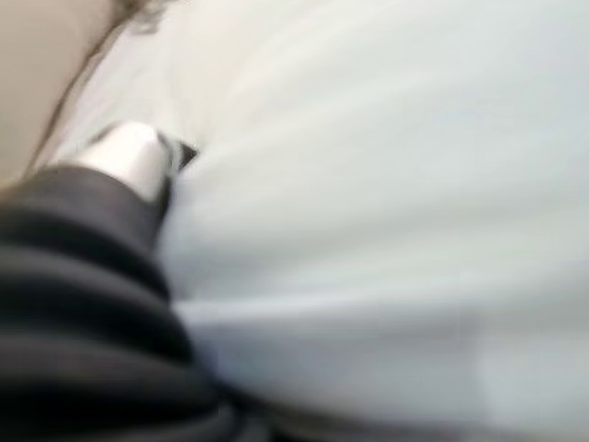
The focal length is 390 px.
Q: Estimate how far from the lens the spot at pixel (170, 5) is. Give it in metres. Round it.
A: approximately 0.86m
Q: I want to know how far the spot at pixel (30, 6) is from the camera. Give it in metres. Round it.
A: approximately 0.76m
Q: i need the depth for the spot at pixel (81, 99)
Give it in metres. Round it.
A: approximately 0.70m
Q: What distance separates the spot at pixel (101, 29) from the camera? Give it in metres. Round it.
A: approximately 0.83m
